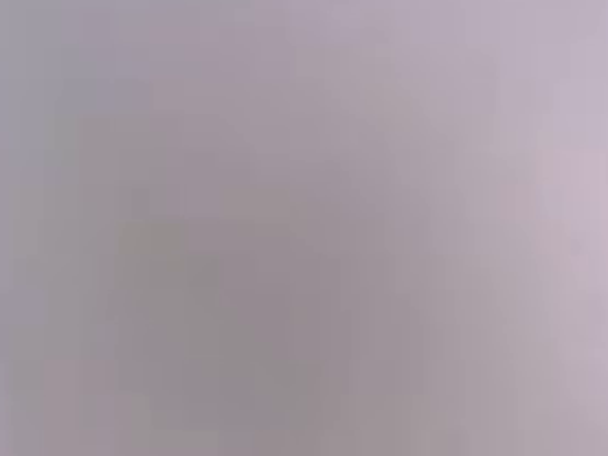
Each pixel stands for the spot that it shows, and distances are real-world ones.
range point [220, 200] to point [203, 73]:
38mm
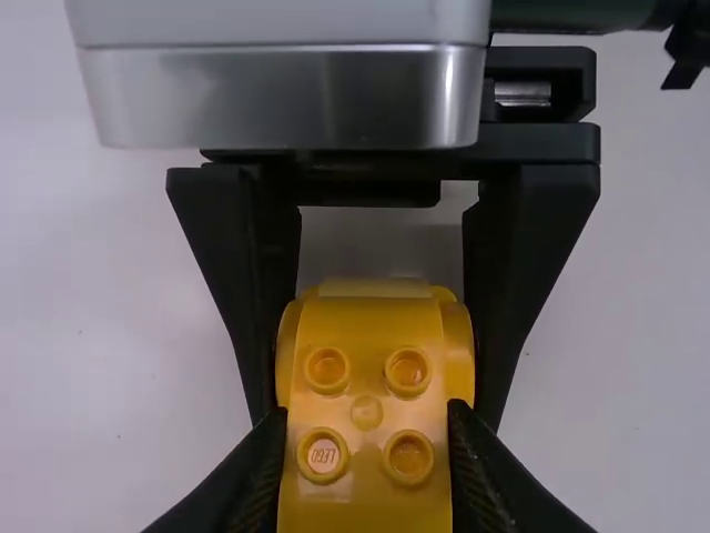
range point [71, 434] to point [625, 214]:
217mm
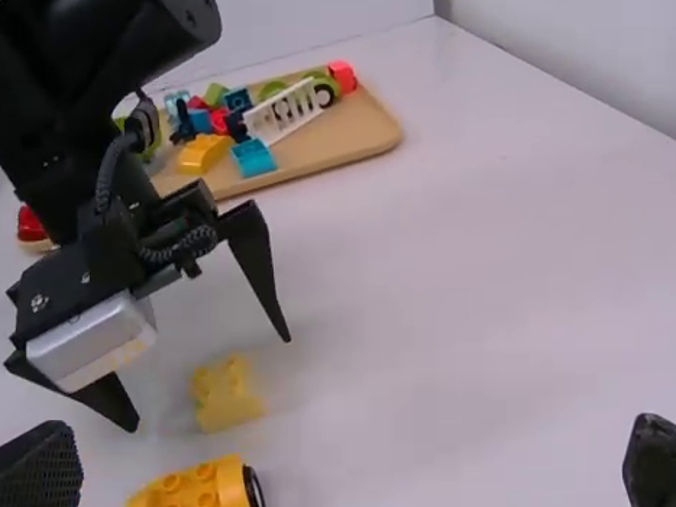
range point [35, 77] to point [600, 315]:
323mm
